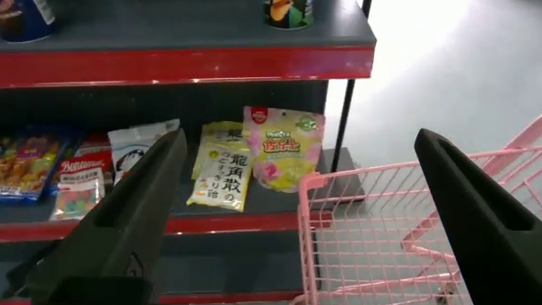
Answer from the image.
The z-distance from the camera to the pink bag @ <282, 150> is 65.8 cm.
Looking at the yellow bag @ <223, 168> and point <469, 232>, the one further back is the yellow bag @ <223, 168>.
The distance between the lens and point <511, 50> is 198.4 cm.
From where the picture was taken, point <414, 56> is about 199.0 cm away.
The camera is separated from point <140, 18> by 43.1 cm.
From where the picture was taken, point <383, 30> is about 217.8 cm away.
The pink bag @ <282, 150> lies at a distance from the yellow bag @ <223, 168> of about 17.3 cm.
